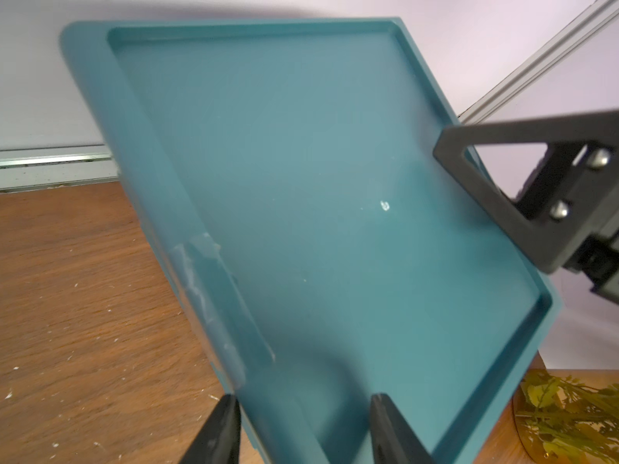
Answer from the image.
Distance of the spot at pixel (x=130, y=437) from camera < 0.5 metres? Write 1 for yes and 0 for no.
1
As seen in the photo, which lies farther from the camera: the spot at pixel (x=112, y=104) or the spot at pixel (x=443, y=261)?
The spot at pixel (x=443, y=261)
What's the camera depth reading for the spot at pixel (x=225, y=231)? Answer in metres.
0.093 metres
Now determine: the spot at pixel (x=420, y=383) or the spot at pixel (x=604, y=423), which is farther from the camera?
The spot at pixel (x=604, y=423)
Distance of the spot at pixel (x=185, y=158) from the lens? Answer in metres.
0.096 metres
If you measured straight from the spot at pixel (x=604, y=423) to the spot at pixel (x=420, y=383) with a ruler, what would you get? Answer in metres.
0.475 metres
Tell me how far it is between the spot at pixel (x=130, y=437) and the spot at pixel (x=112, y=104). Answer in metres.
0.274 metres
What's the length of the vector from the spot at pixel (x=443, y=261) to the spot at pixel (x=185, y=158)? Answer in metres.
0.127 metres
